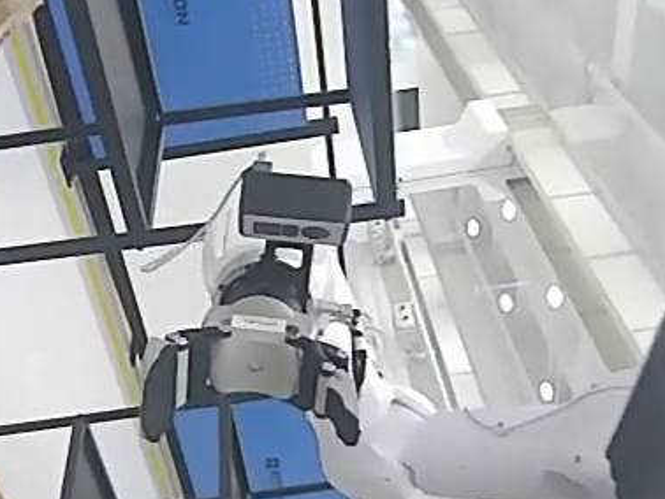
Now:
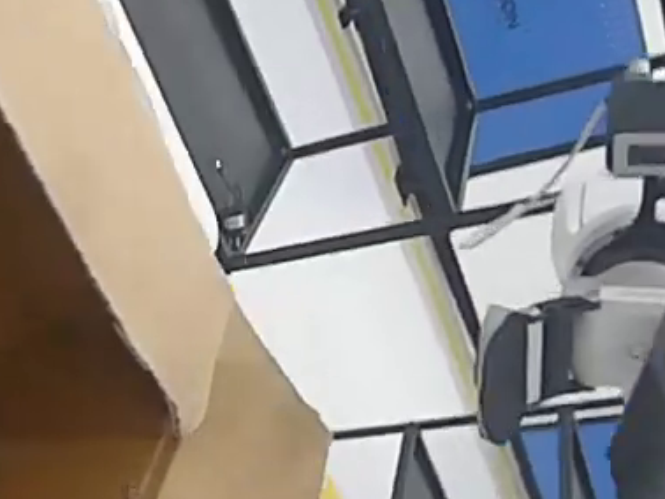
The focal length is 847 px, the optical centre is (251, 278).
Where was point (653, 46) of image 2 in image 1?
[303, 51]
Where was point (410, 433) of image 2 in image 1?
[79, 425]
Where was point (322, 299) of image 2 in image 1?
out of view
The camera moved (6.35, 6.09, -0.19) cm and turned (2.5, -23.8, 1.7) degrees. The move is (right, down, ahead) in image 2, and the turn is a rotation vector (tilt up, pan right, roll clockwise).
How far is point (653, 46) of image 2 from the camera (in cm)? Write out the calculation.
In image 1: (303, 51)
Lens distortion: too large to triangulate
Depth ≈ 298.8 cm
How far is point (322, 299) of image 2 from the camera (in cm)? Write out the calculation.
In image 1: out of view, so can't triangulate
Depth ≈ 273.5 cm
